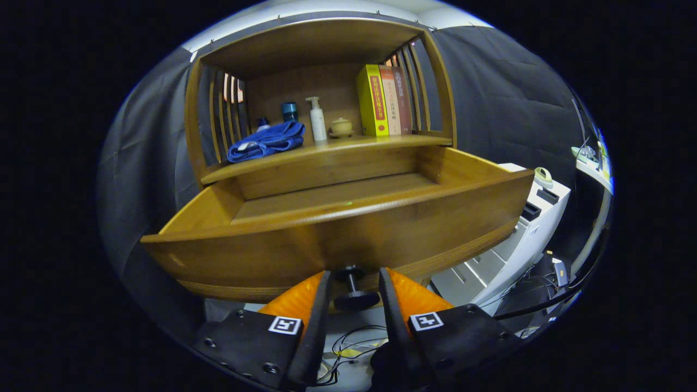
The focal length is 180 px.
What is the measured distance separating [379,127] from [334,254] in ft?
1.60

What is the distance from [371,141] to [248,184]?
340 millimetres

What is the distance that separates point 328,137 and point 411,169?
0.35 metres

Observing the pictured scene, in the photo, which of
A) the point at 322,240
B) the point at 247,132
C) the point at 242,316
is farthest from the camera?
the point at 247,132

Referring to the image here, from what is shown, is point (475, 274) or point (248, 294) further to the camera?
point (475, 274)

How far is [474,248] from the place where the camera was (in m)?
0.17

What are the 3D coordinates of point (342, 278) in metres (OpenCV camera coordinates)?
(-0.009, 0.074, 0.141)

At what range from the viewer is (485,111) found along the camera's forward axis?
3.151 ft

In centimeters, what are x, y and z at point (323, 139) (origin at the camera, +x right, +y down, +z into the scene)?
(-11.0, -26.6, 60.8)

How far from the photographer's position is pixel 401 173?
0.50 m

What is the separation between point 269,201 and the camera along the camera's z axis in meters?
0.42

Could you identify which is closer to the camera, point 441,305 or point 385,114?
point 441,305

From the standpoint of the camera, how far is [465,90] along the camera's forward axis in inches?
34.84

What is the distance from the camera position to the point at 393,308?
0.262 feet

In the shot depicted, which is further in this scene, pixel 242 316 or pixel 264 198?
pixel 264 198

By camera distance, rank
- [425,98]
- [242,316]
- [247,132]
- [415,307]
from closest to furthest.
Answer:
[242,316] → [415,307] → [425,98] → [247,132]

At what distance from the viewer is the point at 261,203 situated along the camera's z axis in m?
0.42

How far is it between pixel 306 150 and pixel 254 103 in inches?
18.17

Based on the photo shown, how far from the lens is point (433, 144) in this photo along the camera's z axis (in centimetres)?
33.8

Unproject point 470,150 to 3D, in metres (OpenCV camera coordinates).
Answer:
(0.906, -0.468, 1.113)

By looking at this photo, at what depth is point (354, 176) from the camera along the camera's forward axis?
0.48 m

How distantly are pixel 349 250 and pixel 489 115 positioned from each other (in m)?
1.67

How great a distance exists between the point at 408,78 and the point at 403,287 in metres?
0.62
